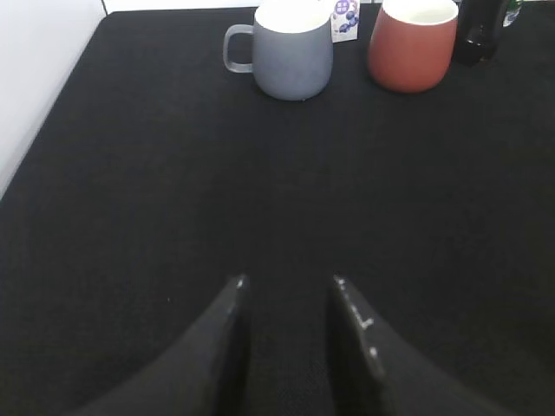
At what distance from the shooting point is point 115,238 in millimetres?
343

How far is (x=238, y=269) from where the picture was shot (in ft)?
1.052

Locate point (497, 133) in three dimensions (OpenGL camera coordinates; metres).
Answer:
(0.215, 0.060, -0.421)

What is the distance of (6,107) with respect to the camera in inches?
16.46

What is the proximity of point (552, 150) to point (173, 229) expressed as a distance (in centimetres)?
35.4

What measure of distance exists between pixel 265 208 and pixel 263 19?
8.06 inches

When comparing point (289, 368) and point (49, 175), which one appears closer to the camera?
point (289, 368)

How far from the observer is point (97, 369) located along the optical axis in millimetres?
274

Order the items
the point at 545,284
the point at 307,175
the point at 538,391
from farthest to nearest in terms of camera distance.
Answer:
1. the point at 307,175
2. the point at 545,284
3. the point at 538,391

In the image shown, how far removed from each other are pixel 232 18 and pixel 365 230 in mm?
395

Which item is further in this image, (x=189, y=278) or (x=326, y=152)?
(x=326, y=152)

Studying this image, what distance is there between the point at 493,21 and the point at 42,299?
1.689 feet

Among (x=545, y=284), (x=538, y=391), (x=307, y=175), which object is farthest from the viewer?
(x=307, y=175)

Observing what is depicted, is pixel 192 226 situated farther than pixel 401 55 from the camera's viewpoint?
No

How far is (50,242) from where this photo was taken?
0.341m

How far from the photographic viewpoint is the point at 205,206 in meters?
0.363

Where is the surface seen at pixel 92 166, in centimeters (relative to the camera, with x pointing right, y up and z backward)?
(-17.2, 2.5, -39.9)

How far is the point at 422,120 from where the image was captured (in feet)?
1.433

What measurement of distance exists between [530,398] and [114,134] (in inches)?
15.82

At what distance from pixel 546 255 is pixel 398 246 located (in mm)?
110

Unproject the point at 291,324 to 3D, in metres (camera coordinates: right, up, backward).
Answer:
(0.010, -0.089, -0.291)

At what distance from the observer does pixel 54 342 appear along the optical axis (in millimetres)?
286

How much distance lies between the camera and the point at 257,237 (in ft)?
1.117
